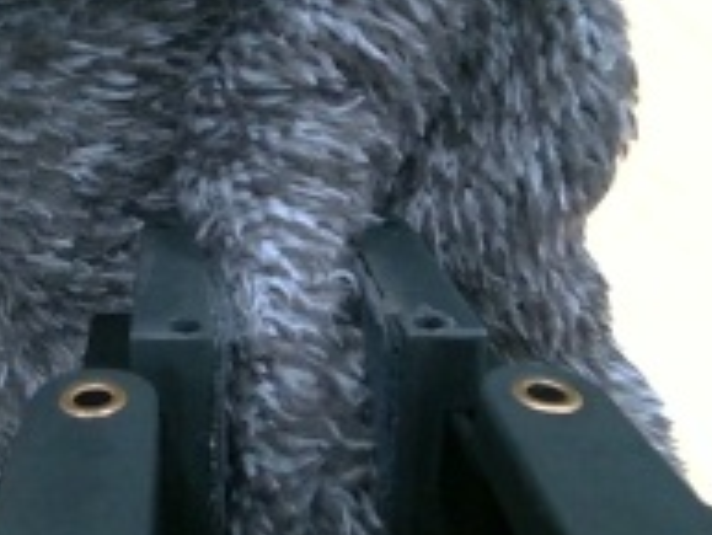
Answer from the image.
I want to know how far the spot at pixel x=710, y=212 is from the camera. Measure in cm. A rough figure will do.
The spot at pixel x=710, y=212 lies at roughly 33 cm from the camera.
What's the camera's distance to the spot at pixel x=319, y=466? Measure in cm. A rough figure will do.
Seen from the camera, the spot at pixel x=319, y=466 lies at a depth of 8 cm.
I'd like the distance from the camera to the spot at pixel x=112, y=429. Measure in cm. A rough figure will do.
The camera sees the spot at pixel x=112, y=429 at a depth of 6 cm.
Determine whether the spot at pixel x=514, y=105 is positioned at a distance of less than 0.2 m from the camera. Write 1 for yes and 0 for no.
1
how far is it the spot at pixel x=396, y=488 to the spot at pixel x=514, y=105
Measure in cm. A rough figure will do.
In the real scene, the spot at pixel x=396, y=488 and the spot at pixel x=514, y=105 are separated by 4 cm, point to point.
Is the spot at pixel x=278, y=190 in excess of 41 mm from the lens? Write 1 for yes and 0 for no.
1
